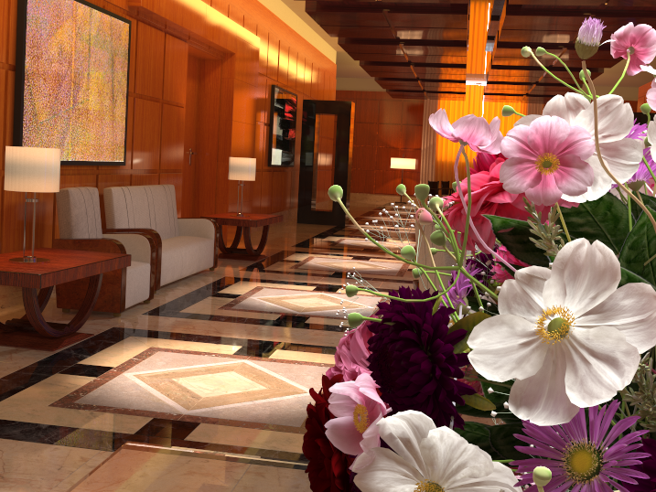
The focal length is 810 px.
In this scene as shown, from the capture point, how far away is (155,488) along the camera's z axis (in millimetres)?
1308

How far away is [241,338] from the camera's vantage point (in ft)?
18.9

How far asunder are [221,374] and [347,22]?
779 cm

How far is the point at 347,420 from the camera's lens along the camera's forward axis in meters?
0.44

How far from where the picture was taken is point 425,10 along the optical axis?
10.5m

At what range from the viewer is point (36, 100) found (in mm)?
6357

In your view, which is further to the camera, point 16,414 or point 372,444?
point 16,414

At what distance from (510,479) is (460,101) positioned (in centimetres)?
2721

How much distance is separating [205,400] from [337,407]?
3.96 m

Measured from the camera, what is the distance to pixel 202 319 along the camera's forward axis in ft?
20.8

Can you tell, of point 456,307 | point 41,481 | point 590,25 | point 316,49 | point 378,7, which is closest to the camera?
point 590,25

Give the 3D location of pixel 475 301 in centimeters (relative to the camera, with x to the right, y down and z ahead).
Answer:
(10, 4, 57)

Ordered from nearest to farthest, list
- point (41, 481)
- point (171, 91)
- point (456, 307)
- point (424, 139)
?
point (456, 307), point (41, 481), point (171, 91), point (424, 139)

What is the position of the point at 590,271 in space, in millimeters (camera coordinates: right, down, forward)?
(115, 11, 357)

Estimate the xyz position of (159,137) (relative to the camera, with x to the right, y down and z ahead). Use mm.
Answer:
(-1913, -1232, 9143)

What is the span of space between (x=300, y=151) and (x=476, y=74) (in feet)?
34.2

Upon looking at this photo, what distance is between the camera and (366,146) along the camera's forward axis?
27588mm

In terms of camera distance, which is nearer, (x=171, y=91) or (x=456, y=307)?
(x=456, y=307)

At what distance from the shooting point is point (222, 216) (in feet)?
32.9

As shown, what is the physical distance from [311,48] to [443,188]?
690 cm

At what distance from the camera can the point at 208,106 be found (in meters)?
11.4

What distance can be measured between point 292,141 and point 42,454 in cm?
1288
